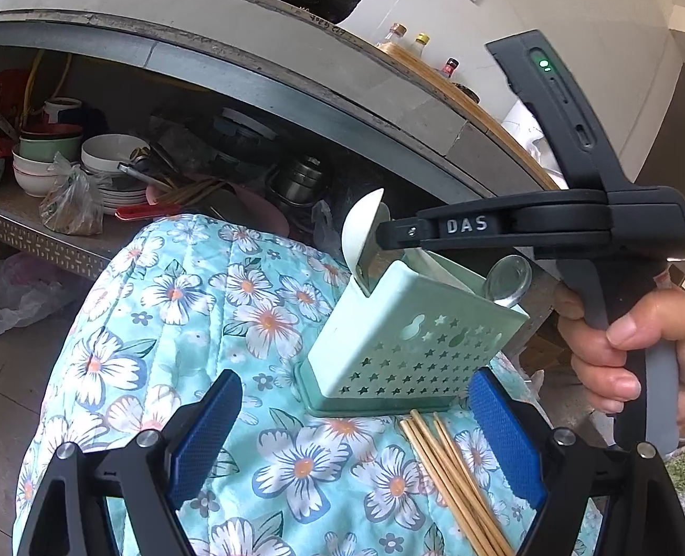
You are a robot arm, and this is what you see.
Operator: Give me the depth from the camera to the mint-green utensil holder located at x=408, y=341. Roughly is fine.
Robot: 23 cm.
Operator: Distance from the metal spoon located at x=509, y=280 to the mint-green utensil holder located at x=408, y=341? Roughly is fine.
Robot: 15 cm.
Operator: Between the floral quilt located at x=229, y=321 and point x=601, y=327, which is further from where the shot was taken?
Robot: The floral quilt located at x=229, y=321.
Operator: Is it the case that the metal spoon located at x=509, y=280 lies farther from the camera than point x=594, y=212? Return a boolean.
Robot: True
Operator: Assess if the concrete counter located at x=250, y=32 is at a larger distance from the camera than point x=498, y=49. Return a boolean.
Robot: True
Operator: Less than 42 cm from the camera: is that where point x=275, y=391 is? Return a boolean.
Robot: True
